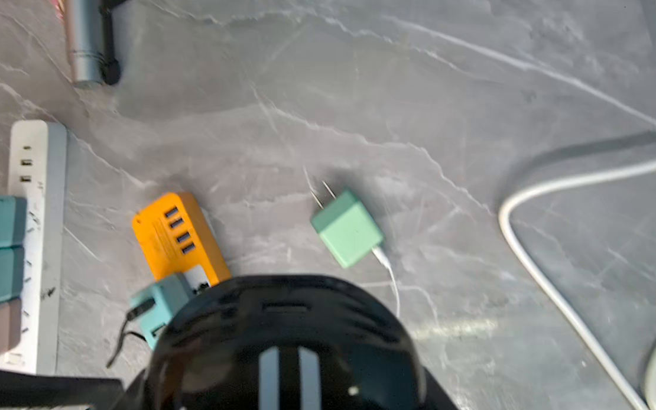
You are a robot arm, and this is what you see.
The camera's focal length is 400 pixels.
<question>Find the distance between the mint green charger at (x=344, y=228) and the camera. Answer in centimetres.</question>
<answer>31.6</answer>
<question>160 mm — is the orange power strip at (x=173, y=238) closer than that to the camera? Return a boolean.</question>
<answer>false</answer>
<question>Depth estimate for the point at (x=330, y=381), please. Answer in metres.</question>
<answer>0.068</answer>
